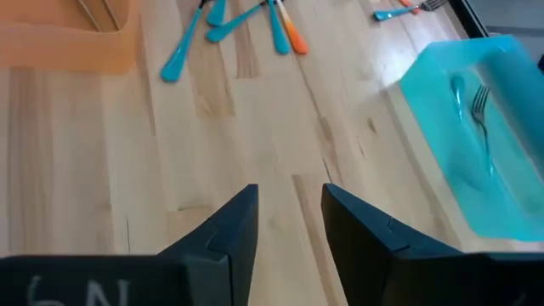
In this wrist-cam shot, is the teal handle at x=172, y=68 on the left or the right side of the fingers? left
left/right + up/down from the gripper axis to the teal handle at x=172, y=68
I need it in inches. 4.7 inches to the left; 1.3 inches up
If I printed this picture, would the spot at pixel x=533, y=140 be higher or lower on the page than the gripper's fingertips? higher
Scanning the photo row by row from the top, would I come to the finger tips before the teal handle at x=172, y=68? no
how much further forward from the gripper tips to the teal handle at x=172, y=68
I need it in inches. ~9.0 inches
